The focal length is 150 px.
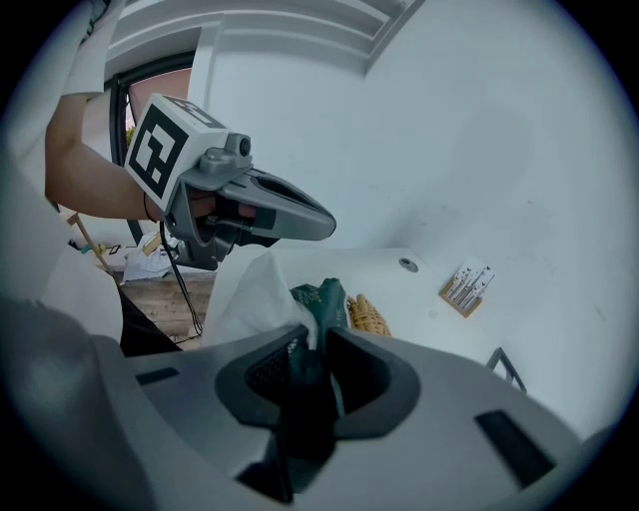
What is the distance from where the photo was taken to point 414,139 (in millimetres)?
387

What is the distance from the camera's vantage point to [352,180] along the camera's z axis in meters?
0.72

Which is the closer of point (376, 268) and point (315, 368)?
point (315, 368)

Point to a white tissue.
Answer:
[255, 294]

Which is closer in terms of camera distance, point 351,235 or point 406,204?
point 406,204

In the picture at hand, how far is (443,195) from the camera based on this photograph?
341 millimetres

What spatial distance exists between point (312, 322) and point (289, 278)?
0.20m

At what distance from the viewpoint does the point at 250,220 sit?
115mm

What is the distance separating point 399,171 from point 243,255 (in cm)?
57.5

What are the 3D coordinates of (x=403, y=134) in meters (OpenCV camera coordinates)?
(0.301, -0.426, 0.421)

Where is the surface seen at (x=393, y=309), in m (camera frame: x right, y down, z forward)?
(0.144, 0.114, 0.268)

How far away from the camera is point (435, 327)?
240 mm

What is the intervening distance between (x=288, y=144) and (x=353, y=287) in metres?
0.71

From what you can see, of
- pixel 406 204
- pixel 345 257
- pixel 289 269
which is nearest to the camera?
pixel 289 269

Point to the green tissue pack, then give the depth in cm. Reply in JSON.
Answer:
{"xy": [321, 303], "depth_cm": 11.1}

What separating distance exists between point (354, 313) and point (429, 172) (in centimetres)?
47.6

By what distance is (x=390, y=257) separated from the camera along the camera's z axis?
406 mm

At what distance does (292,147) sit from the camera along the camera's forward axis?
2.095 ft

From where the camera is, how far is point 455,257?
32.4cm
